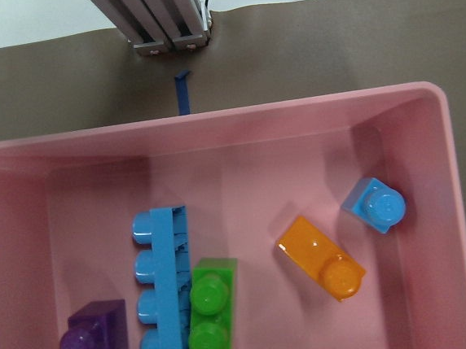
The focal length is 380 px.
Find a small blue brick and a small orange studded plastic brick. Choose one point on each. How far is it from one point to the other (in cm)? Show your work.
Small blue brick: at (371, 200), depth ≈ 27.0 cm
Small orange studded plastic brick: at (321, 259), depth ≈ 28.4 cm
Offset across the image ≈ 5.7 cm
Depth offset = 28.4 − 27.0 = 1.4 cm
Distance = √(offset across the image² + depth offset²) = √(5.7² + 1.4²) = 5.9 cm
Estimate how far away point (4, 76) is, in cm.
35.0
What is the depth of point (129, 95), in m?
0.34
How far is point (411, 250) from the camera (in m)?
0.30
